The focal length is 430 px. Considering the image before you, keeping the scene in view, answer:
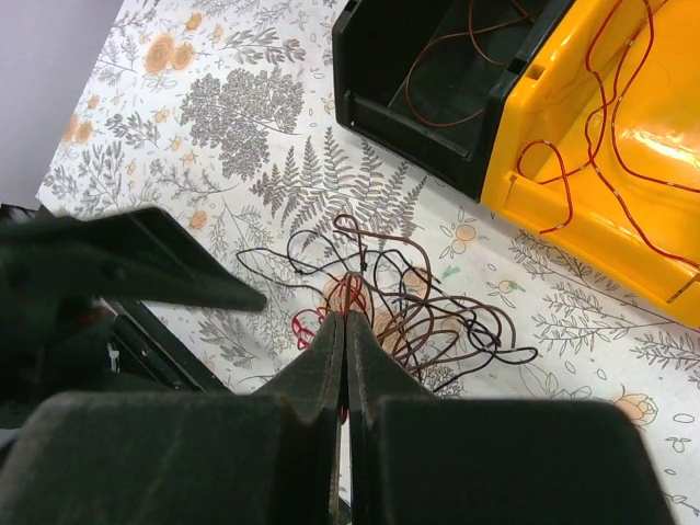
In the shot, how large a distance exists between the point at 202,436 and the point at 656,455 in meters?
0.260

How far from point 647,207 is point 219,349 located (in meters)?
0.315

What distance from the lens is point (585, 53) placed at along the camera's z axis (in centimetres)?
20.5

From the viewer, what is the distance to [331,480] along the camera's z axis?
0.196 ft

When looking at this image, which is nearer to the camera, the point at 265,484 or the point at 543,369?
the point at 265,484

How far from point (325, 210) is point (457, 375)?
0.505ft

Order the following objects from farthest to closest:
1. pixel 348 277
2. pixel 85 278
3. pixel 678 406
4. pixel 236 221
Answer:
pixel 236 221, pixel 348 277, pixel 678 406, pixel 85 278

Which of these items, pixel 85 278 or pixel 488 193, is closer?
pixel 85 278

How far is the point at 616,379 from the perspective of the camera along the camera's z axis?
22.7cm

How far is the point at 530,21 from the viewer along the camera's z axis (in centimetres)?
27.8

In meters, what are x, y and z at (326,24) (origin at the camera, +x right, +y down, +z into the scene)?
(-0.019, -0.201, 0.364)

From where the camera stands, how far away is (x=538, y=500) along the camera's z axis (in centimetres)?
2.9

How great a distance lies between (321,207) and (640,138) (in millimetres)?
210

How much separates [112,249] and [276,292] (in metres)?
0.154

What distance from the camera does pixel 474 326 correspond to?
26.7cm

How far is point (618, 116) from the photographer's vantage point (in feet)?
0.796

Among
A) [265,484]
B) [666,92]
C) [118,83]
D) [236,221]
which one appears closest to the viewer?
[265,484]

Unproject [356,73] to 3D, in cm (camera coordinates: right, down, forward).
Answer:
(0.4, -12.2, 27.9)

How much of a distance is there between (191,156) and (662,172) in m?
0.377

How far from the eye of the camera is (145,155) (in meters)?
0.453

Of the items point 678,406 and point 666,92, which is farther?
point 666,92

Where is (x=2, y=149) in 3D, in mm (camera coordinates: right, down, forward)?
(-440, -143, 542)

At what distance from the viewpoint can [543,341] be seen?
0.247 m
